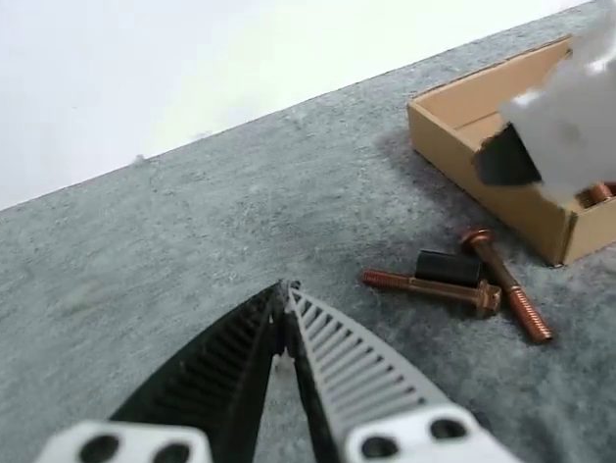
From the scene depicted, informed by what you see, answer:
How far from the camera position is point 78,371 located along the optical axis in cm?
26.1

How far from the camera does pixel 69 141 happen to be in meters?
0.41

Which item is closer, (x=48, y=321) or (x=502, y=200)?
(x=502, y=200)

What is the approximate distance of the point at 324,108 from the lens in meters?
0.44

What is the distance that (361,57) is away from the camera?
17.69 inches

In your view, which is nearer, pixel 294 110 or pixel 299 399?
pixel 299 399

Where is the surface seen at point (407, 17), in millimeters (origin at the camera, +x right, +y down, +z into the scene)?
(99, -211, 440)

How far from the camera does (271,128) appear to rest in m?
0.43

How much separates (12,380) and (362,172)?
27.3 cm

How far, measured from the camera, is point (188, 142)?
1.459ft

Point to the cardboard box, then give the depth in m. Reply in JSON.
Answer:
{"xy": [453, 144], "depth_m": 0.289}

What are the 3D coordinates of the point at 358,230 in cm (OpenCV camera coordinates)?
(3.4, -0.1, 29.8)

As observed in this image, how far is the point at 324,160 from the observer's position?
370mm

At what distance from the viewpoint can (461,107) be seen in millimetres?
344

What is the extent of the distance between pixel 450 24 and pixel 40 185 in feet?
1.44

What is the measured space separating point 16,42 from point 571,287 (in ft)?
1.41

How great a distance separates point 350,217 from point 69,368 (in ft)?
0.66

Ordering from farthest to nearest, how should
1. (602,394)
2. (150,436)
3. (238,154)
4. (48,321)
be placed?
(238,154) → (48,321) → (602,394) → (150,436)
